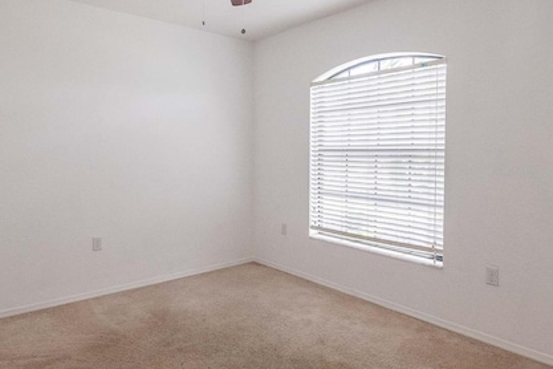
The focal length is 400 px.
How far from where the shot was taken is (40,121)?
338cm

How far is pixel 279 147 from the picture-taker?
4.53m

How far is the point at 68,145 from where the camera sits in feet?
11.6

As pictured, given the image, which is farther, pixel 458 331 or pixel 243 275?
pixel 243 275

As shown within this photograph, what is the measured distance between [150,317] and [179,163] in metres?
1.64

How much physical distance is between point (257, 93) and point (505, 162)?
9.45 feet

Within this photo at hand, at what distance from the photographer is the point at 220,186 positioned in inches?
182

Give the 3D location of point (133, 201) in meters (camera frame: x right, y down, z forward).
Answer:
(-1.42, 0.16, 3.95)

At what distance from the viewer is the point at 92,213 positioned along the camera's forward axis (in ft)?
12.1

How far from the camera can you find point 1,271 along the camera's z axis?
324 centimetres

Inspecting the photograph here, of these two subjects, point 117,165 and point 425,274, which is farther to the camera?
point 117,165

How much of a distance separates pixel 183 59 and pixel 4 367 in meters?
3.09

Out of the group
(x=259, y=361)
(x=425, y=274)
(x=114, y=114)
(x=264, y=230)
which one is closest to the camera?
(x=259, y=361)

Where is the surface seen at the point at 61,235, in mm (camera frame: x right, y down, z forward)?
(-1897, 446, 3530)

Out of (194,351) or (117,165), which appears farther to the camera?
(117,165)

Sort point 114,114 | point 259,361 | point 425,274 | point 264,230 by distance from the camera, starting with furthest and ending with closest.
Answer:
point 264,230 → point 114,114 → point 425,274 → point 259,361

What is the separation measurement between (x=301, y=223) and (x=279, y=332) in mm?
1497

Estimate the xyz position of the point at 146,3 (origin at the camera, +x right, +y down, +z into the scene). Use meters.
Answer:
(-1.15, -1.61, 3.48)

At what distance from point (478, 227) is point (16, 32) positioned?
3906 millimetres

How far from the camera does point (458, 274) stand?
300 cm

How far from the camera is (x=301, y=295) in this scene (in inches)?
148

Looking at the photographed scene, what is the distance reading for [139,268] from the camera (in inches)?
158

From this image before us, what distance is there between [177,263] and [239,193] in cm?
108
